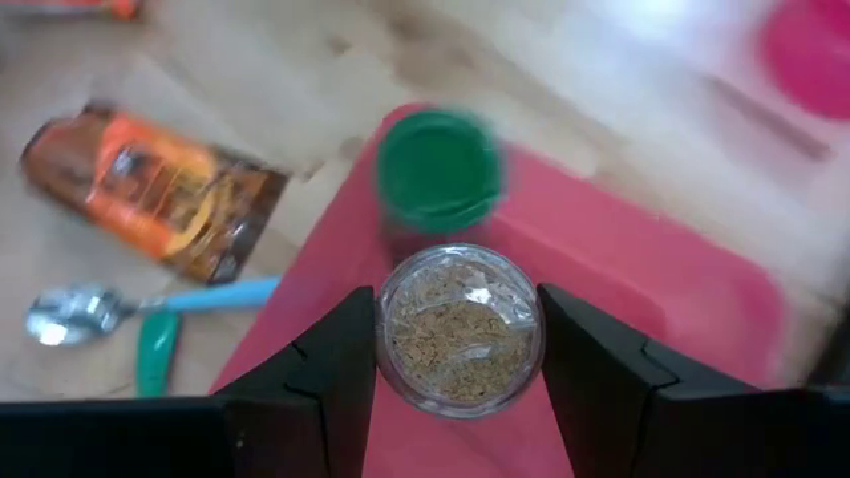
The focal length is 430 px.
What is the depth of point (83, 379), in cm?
23.1
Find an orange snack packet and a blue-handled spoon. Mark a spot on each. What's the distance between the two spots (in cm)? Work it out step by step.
Orange snack packet: at (157, 193), depth ≈ 24.4 cm
Blue-handled spoon: at (90, 314), depth ≈ 23.1 cm
Offset across the image ≈ 7.2 cm
Depth offset = 24.4 - 23.1 = 1.3 cm
Straight-line distance = √(offset across the image² + depth offset²) = √(7.2² + 1.3²) = 7.3 cm
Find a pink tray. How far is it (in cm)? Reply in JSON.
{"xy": [638, 306], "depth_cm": 23.8}
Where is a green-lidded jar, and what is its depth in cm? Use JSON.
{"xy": [438, 169], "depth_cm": 14.3}
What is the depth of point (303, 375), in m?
0.06
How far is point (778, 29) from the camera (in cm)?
27.5
